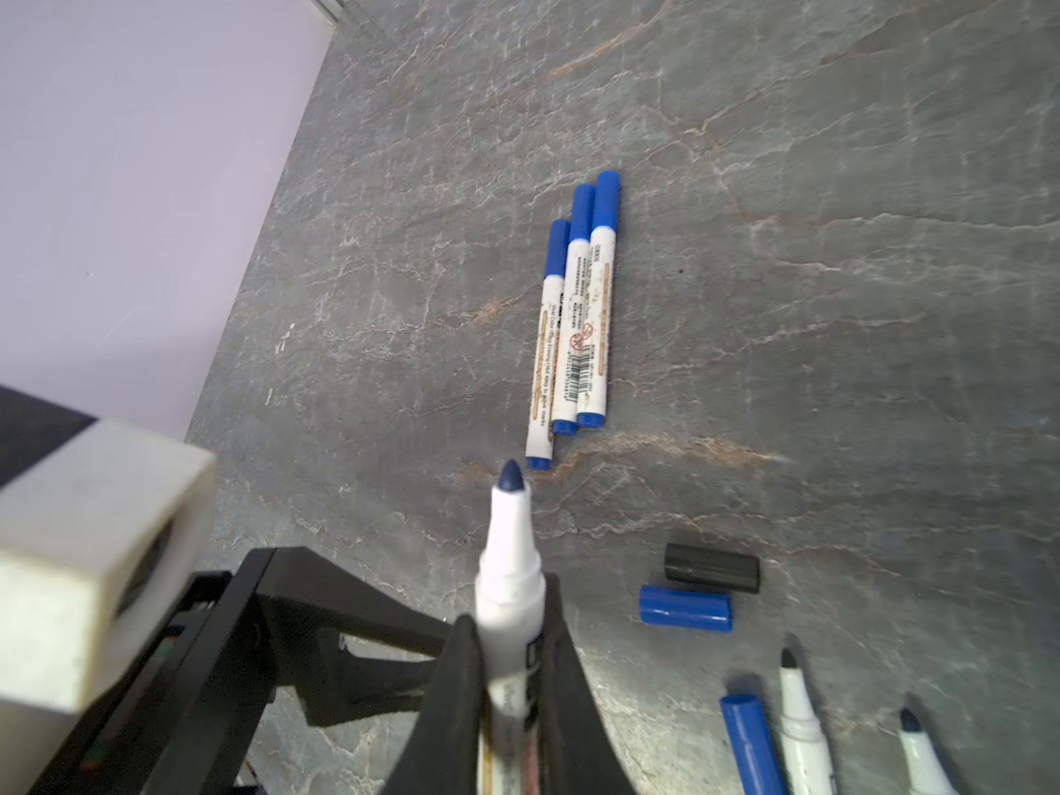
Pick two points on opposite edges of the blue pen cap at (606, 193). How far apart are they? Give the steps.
Actual size ≈ 3.3 cm
Opposite edges: (604, 226), (609, 170)
Size in the image = √((609 − 604)² + (226 − 170)²) = 56 px
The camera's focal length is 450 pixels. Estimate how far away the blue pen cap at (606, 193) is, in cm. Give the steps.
Distance = focal length × actual size ÷ size in the image = 450 × 3.3 ÷ 56 = 26.5 cm
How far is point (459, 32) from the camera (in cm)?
40.4
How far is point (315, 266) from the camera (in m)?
0.45
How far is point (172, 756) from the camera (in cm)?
10.8
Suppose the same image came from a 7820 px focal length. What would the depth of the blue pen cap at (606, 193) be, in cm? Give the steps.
Distance = focal length × actual size ÷ size in the image = 7820 × 3.3 ÷ 56 = 460.8 cm
